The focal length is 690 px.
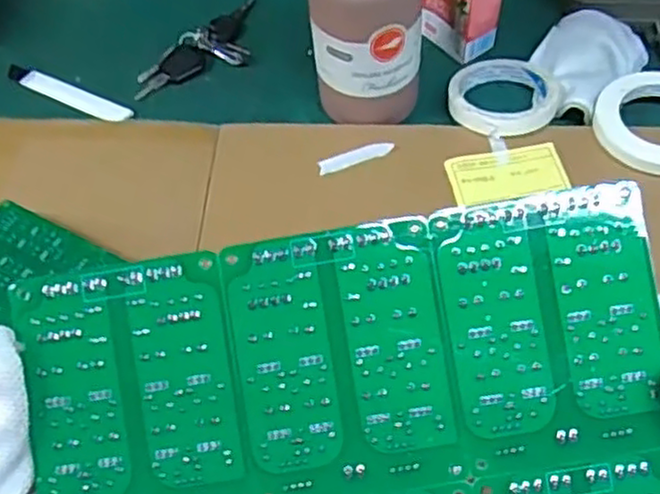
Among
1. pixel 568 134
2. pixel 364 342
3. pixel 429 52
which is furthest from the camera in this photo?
pixel 429 52

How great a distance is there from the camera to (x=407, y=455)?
0.216m

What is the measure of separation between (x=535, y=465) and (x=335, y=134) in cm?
44.0

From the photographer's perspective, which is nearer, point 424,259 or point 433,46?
point 424,259

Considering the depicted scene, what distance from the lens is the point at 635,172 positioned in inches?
22.36

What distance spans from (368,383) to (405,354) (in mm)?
16

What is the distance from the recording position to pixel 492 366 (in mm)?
219

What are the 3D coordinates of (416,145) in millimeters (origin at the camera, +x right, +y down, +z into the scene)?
(75, -83, 599)

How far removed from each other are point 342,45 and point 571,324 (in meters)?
0.402

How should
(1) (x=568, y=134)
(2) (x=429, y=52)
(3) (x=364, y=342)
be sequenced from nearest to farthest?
(3) (x=364, y=342) → (1) (x=568, y=134) → (2) (x=429, y=52)

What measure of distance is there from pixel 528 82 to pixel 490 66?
37 mm

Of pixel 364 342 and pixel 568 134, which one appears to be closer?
pixel 364 342

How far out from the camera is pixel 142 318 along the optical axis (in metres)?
0.233

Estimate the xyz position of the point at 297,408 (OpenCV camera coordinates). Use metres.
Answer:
(-0.010, 0.054, 0.222)

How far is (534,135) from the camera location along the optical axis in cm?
59.4

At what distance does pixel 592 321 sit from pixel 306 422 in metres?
0.100

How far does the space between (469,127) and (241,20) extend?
0.261 meters

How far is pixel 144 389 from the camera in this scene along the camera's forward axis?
0.227 meters

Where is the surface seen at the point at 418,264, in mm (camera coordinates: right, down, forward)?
(30, 7, 228)

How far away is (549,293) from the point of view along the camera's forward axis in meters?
0.221

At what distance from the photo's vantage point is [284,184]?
0.585m

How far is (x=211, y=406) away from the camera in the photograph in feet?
0.739
